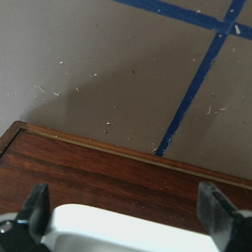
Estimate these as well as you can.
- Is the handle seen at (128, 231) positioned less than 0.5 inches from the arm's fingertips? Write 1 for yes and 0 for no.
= 0
